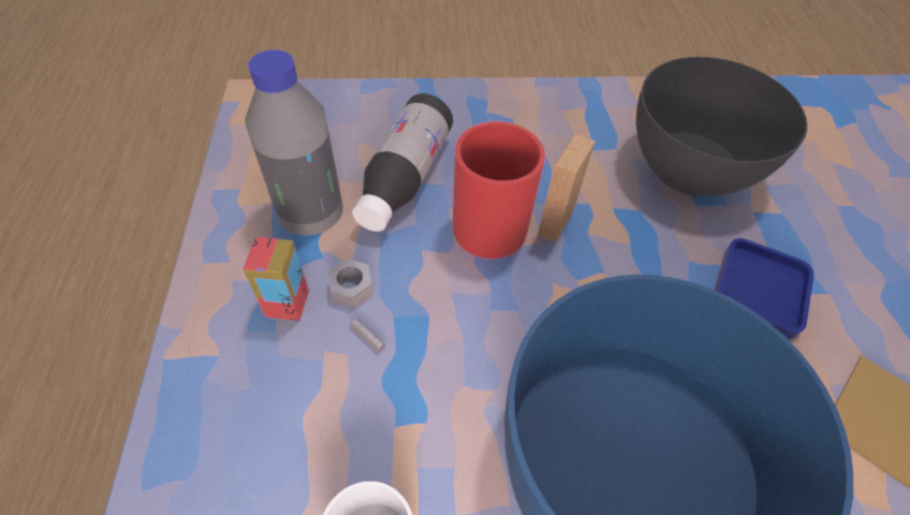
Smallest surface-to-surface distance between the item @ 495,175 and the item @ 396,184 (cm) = 3.5
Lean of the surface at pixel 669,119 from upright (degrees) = 35
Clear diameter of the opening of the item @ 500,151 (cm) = 6.0
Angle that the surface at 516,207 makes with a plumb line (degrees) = 1
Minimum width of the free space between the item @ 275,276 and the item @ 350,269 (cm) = 1.8
